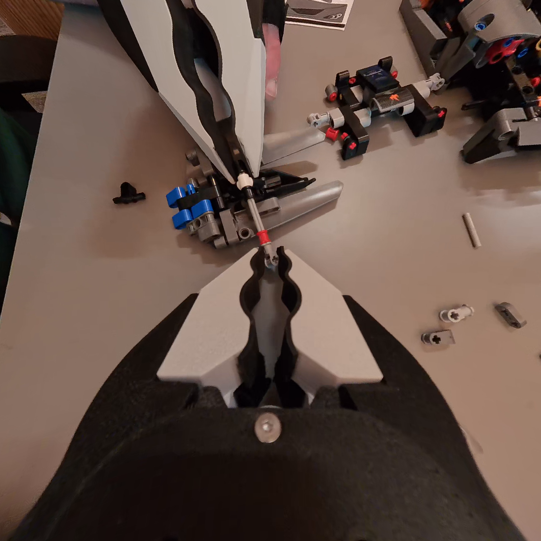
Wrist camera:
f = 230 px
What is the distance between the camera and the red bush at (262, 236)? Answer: 14.1cm.
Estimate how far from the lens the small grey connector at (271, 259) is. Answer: Its depth is about 14.4cm.
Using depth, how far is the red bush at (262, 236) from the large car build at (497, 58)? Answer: That's roughly 19.6cm.
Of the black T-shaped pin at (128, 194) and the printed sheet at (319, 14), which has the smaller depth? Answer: It looks like the black T-shaped pin is nearer.
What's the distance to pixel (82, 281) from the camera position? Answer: Estimated at 16.6cm.
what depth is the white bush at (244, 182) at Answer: It's about 14.0cm away.
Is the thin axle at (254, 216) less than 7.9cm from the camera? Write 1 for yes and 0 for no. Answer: 0
